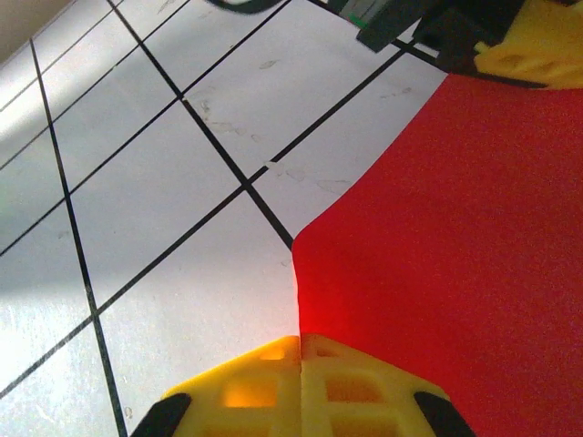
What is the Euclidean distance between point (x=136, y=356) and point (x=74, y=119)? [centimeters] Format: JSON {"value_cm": 21.5}
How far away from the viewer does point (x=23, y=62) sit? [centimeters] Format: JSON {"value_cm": 39.5}
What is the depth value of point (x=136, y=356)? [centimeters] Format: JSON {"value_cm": 15.7}
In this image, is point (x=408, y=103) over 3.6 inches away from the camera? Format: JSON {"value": true}
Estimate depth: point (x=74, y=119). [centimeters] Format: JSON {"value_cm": 28.2}
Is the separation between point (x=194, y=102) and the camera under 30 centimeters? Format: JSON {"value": true}
